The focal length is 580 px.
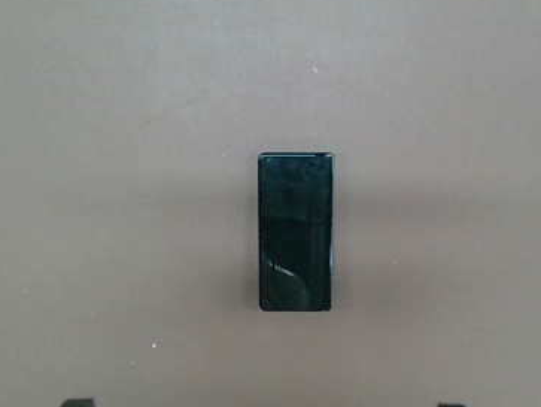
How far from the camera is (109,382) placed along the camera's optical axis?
1.977 ft

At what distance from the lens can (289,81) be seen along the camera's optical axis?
54.4 cm

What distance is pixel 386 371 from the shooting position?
0.589 metres

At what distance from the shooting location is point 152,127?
0.556m

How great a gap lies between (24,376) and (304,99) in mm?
400

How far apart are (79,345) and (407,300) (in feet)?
1.101

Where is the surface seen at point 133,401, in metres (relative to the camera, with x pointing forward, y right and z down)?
(0.605, -0.141, 0.206)

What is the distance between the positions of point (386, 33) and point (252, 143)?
16.3cm

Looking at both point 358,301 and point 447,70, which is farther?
point 358,301

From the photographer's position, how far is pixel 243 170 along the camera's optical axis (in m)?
0.561

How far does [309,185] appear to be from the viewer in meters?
0.545

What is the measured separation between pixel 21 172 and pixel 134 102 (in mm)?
130

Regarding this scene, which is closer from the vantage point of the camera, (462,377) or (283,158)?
(283,158)

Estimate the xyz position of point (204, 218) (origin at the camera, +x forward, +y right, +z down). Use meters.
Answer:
(0.570, -0.063, 0.015)

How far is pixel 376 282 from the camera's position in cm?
57.4

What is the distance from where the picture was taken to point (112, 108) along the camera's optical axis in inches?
21.82

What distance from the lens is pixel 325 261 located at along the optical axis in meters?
0.559

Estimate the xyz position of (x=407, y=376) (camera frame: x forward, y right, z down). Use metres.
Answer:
(0.589, 0.143, 0.180)

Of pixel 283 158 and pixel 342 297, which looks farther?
pixel 342 297

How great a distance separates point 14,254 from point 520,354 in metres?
0.522

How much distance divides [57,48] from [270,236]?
264 mm
